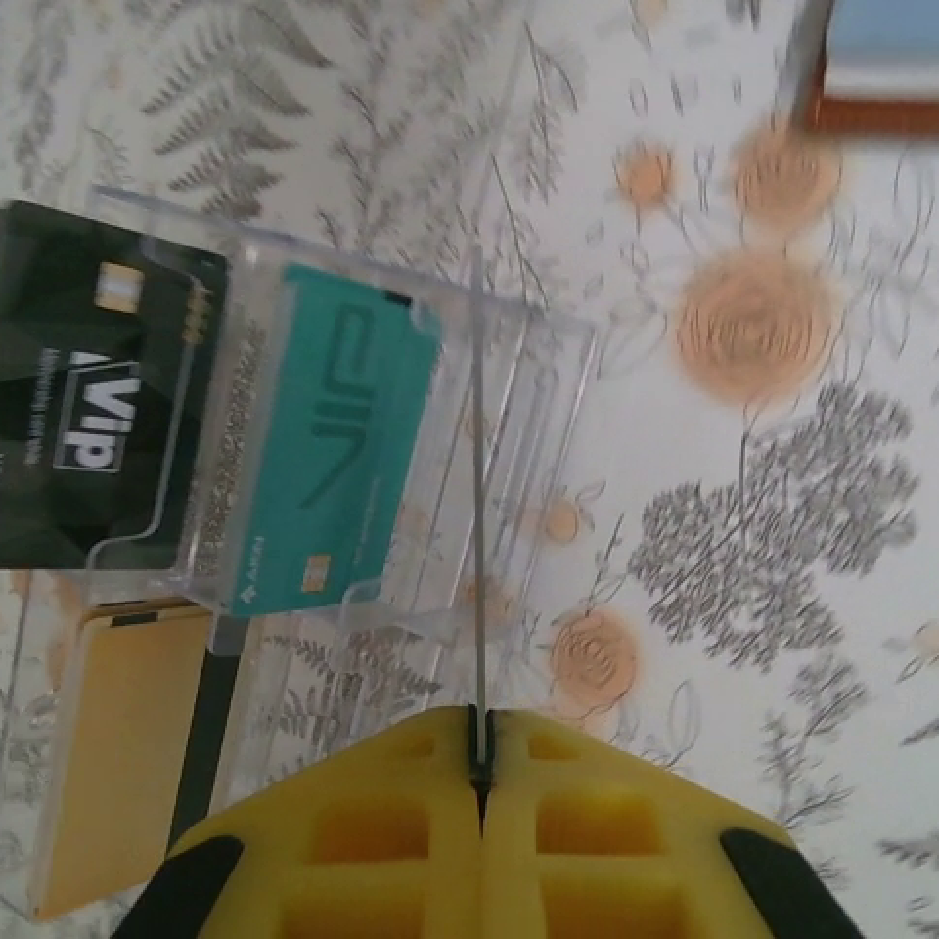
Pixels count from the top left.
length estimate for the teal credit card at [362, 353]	9 cm.
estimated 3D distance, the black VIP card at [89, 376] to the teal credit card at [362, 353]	7 cm.
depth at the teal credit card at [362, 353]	20 cm.
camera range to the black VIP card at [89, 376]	19 cm.
